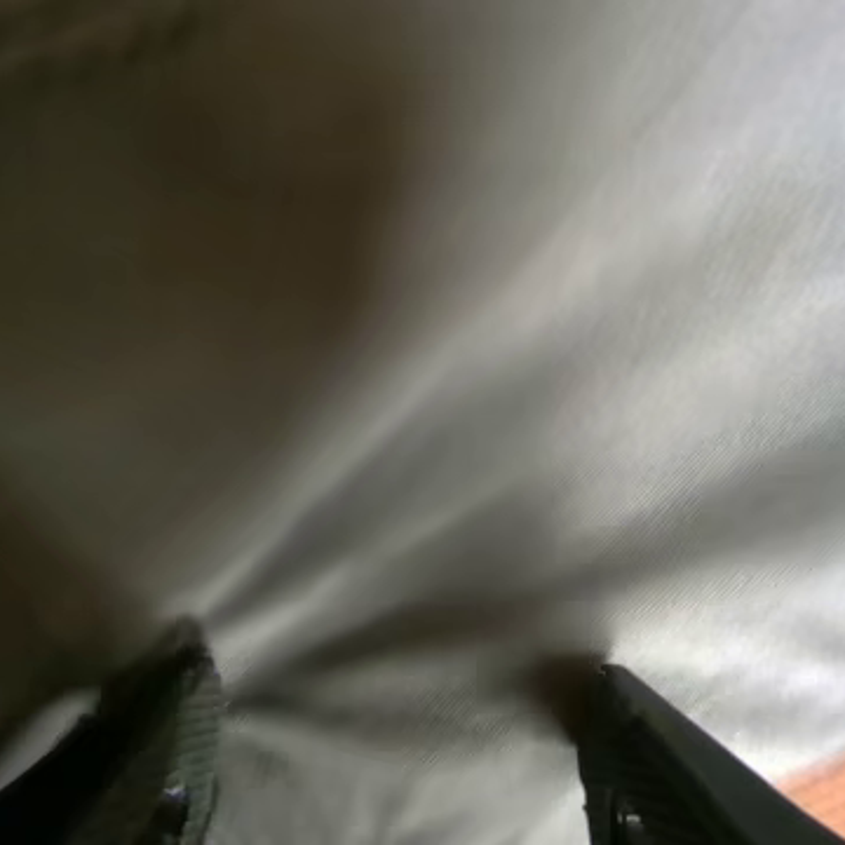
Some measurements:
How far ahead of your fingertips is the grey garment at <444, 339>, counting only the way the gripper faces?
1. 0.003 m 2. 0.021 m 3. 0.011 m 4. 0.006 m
2. 0.021 m
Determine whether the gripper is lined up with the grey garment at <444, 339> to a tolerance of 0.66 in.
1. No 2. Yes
1. No
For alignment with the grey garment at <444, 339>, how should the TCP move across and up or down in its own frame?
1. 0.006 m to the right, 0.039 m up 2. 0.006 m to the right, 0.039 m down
1. 0.006 m to the right, 0.039 m up
